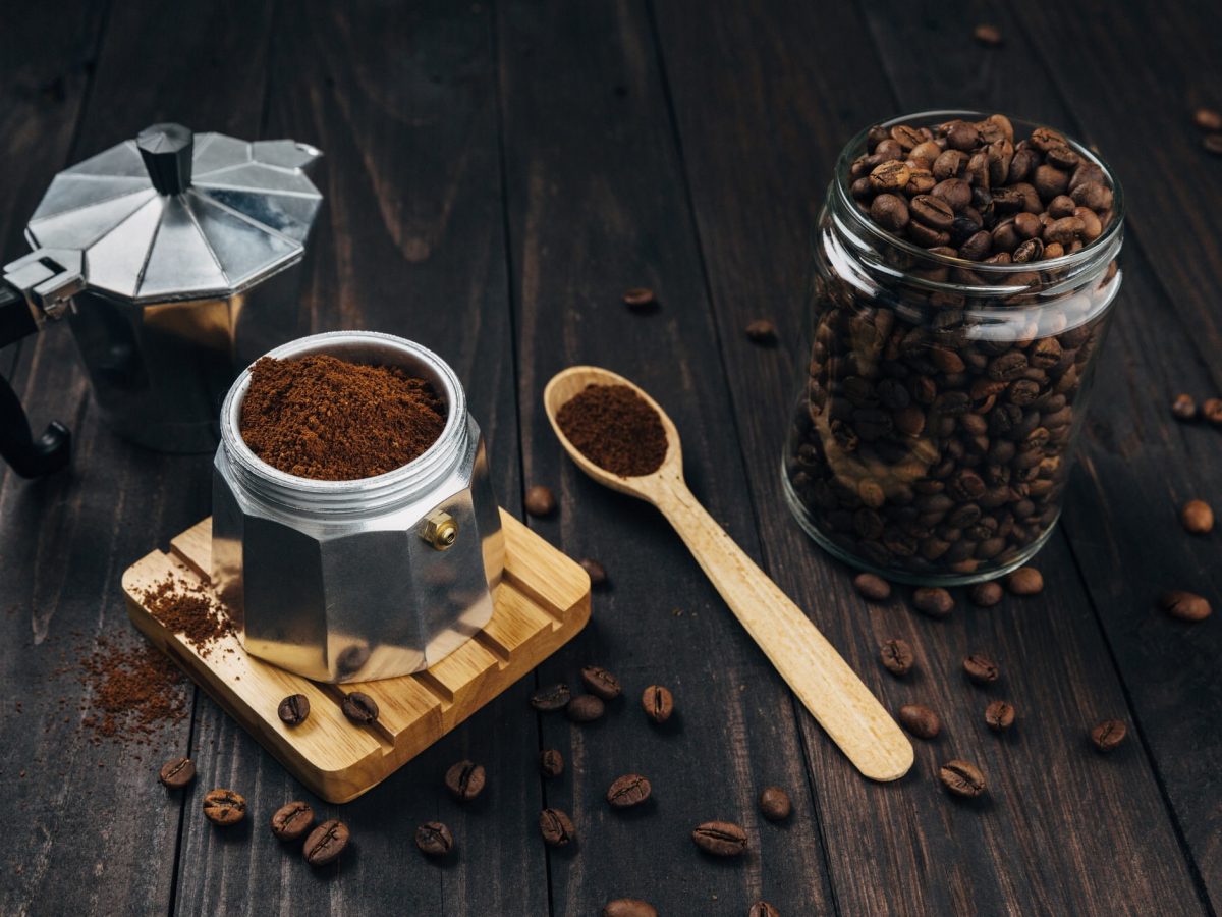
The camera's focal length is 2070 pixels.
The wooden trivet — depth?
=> The depth is 59.5 centimetres.
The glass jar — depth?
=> The depth is 59.6 centimetres.
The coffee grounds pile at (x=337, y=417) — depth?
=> The depth is 57.3 centimetres.
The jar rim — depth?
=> The depth is 57.0 centimetres.
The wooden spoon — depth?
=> The depth is 63.5 centimetres.
